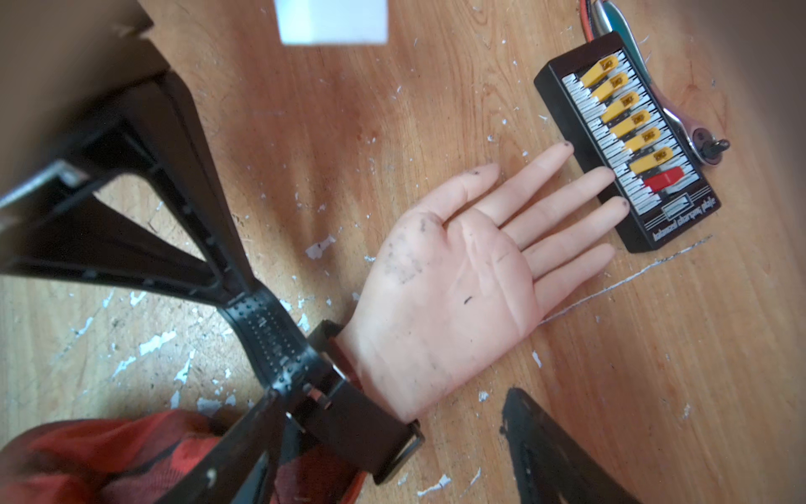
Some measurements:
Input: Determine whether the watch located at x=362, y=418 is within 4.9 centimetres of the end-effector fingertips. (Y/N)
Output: Y
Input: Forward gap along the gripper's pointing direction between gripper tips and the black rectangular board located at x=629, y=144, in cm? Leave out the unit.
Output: 14.6
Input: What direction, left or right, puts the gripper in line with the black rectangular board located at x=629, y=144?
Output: right
